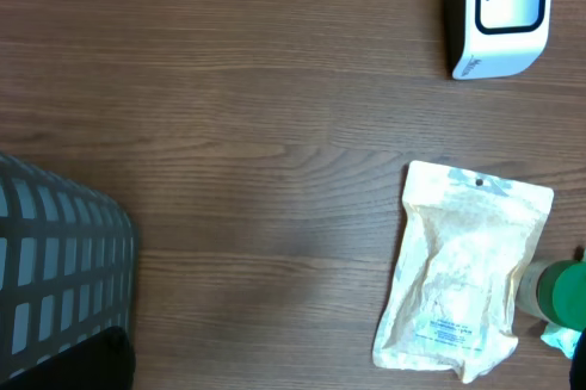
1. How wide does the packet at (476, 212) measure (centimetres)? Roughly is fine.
13 cm.
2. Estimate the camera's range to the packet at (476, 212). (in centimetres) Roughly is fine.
42 cm.
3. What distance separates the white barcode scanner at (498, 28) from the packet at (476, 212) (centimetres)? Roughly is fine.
19 cm.
